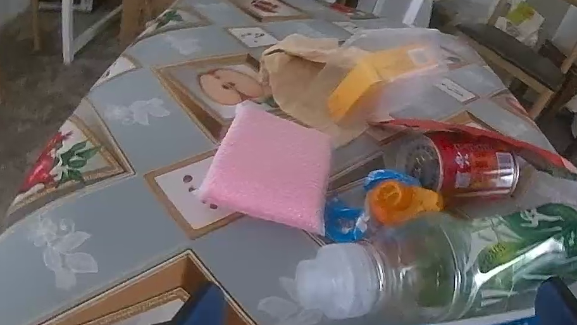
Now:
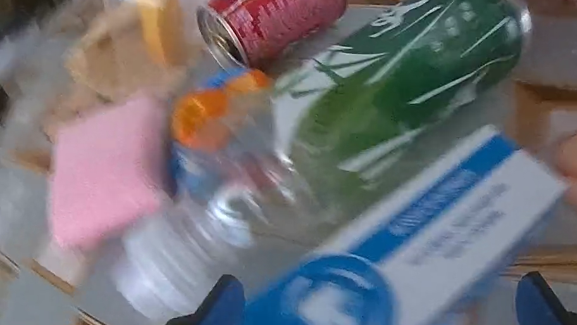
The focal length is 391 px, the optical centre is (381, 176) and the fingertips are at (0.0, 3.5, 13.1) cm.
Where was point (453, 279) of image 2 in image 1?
out of view
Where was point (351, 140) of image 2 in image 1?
[491, 281]
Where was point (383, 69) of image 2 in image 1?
[523, 249]
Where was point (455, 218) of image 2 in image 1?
out of view
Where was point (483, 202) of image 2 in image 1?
out of view
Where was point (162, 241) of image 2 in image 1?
[362, 264]
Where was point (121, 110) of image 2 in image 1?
[305, 134]
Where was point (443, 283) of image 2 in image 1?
out of view
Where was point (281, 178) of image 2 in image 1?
[459, 282]
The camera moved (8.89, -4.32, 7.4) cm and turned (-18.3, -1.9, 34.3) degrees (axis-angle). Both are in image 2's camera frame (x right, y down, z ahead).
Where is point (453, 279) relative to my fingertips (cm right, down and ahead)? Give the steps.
Match in image 1: out of view, so can't triangulate
Estimated depth ≈ 13.4 cm
Right of the camera ≈ 2.6 cm
Down from the camera ≈ 3.7 cm
Offset = (right, down, depth) - fingertips = (2.6, 3.7, 13.4) - (0.0, 3.5, 13.1) = (2.6, 0.2, 0.3) cm
Between the fingers? maybe
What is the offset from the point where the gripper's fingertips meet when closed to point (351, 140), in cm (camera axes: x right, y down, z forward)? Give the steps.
Match in image 1: (491, 281)
Lens distortion: too large to triangulate
Estimated depth ≈ 15.0 cm
Right of the camera = (x - centre x) * depth / focal length = (351 - 381) * 15.0 / 391 = -1.2 cm
Down from the camera = (y - centre y) * depth / focal length = (140 - 176) * 15.0 / 391 = -1.4 cm
Offset = (right, down, depth) - fingertips = (-1.2, -1.4, 15.0) - (0.0, 3.5, 13.1) = (-1.2, -4.9, 1.9) cm
Between the fingers? no
